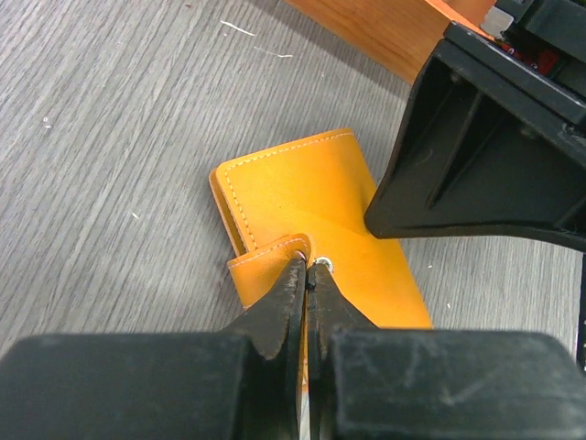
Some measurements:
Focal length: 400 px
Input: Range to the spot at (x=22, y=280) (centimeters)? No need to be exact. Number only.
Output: 14
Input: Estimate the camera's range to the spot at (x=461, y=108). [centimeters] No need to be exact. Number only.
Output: 13
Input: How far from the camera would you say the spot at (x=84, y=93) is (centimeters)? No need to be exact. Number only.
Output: 16
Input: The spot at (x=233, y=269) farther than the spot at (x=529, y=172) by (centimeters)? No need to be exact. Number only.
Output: 3
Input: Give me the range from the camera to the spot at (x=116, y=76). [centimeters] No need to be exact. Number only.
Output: 17
